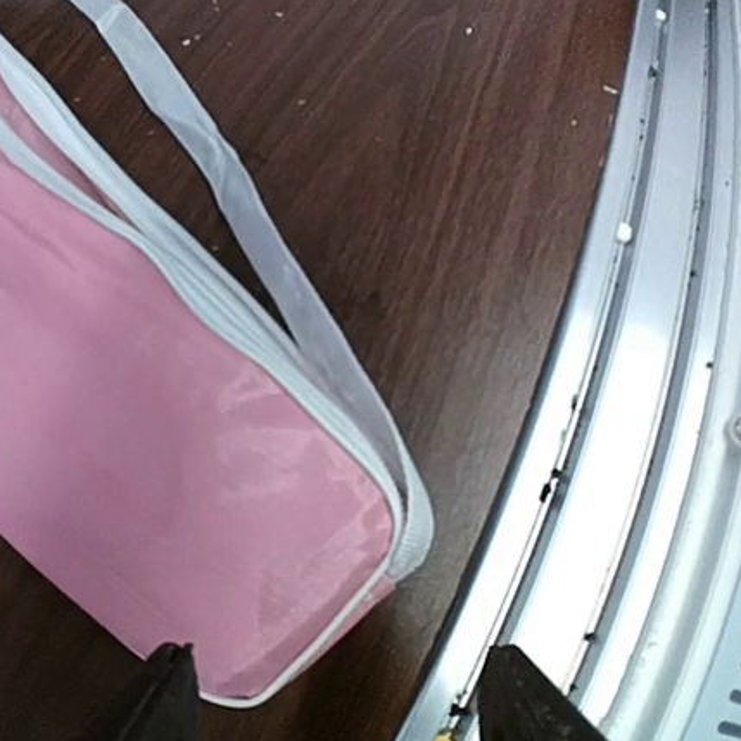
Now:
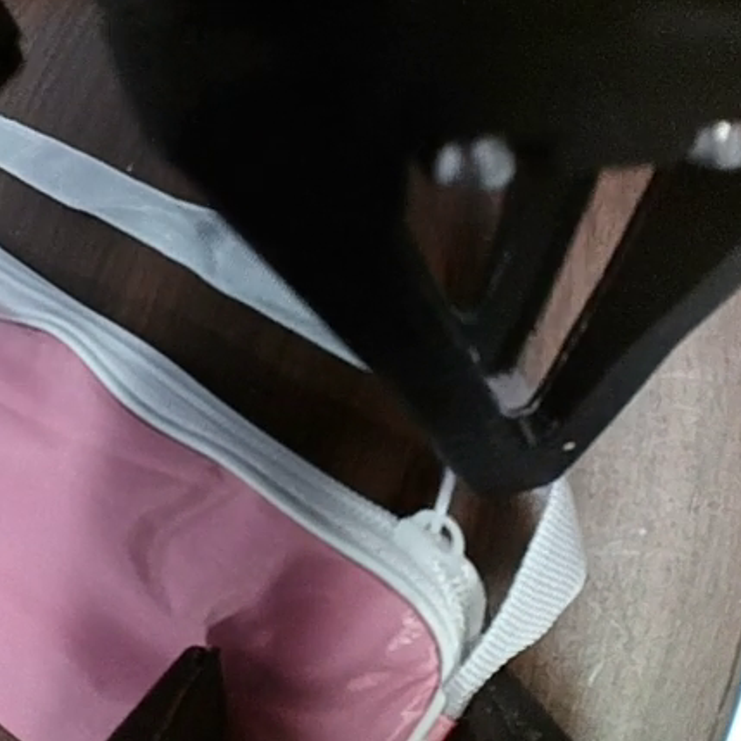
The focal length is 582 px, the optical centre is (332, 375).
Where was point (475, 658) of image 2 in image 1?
moved
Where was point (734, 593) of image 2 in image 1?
[540, 323]
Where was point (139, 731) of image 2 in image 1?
on the gripper
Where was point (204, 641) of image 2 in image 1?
on the gripper
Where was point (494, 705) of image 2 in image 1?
on the gripper
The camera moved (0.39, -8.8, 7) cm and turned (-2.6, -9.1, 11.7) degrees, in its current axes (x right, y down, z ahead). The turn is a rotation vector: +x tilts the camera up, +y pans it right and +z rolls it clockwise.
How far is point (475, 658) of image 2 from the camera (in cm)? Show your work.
Same point in image 1: it moved, so can't triangulate
Estimated depth ≈ 8.4 cm
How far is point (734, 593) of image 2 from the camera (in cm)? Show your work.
Same point in image 1: (540, 323)
Lens distortion: too large to triangulate
Estimated depth ≈ 9.8 cm
